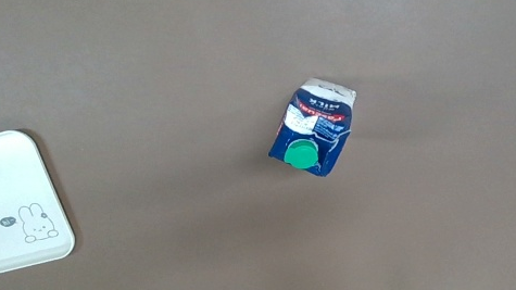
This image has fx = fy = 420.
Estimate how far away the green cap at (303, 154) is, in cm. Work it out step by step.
True size ≈ 3.5 cm
Opposite edges: (285, 154), (317, 154)
Size in the image = 317 - 285 = 32 px
Depth = focal length × true size / size in the image = 420 × 3.5 / 32 = 45.9 cm
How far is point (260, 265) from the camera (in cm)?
69.5
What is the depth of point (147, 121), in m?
0.641
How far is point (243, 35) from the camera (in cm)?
60.7
